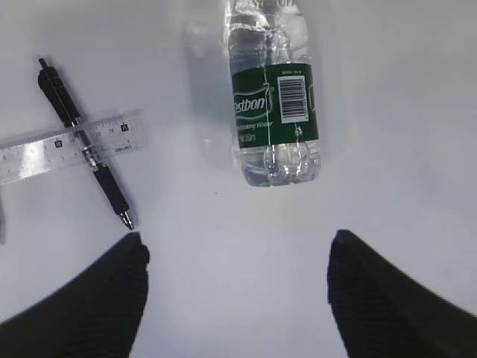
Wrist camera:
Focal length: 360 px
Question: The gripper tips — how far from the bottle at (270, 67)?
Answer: 15.5 cm

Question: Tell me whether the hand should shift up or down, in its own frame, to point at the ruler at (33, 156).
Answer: down

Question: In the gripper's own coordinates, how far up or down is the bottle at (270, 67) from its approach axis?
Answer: 3.1 cm up

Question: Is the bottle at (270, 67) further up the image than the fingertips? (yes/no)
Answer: yes

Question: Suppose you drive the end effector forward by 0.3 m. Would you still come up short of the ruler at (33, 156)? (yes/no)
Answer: no

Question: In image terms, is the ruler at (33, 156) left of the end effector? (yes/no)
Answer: yes

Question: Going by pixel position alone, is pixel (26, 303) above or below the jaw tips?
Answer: below

